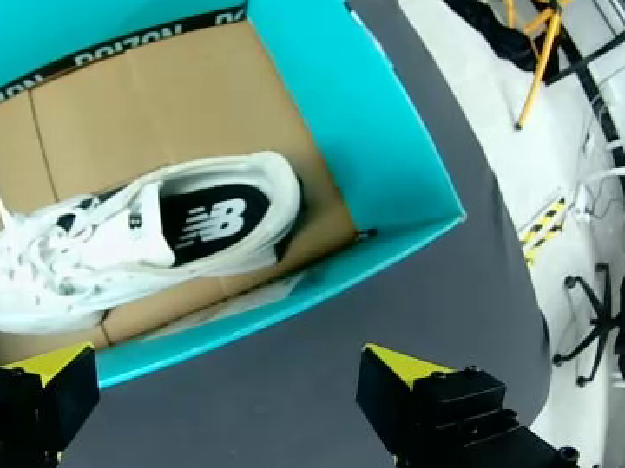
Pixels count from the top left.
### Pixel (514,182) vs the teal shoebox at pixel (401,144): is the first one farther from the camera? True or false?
true

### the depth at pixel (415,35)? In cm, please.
44.2 centimeters

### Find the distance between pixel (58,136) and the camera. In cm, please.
28.2 centimeters

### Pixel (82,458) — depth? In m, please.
0.259 meters

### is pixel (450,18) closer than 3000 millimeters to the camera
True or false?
true

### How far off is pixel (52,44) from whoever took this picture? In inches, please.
9.4 inches

